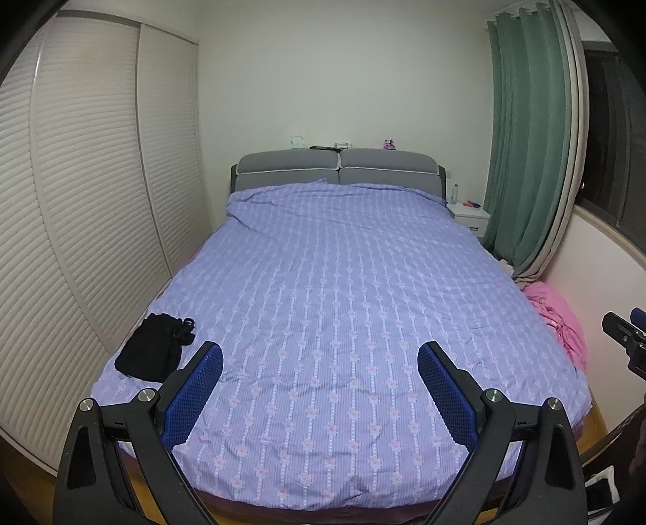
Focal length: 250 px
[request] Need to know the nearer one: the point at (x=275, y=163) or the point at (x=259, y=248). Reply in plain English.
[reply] The point at (x=259, y=248), I think.
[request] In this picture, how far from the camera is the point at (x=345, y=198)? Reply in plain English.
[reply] The point at (x=345, y=198) sits about 1.71 m away.
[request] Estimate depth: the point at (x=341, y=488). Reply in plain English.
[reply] 0.40 m, roughly.
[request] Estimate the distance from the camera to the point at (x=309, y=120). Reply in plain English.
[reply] 1.95 m.
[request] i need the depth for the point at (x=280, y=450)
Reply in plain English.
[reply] Around 0.47 m.
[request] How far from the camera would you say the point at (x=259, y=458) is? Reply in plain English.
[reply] 0.45 m from the camera.
